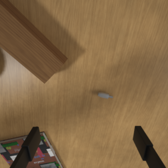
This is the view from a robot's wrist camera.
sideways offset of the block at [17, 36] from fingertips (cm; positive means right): -10
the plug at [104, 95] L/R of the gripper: right
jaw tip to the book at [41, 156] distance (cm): 27
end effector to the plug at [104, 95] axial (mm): 119
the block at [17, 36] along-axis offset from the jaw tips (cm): 8
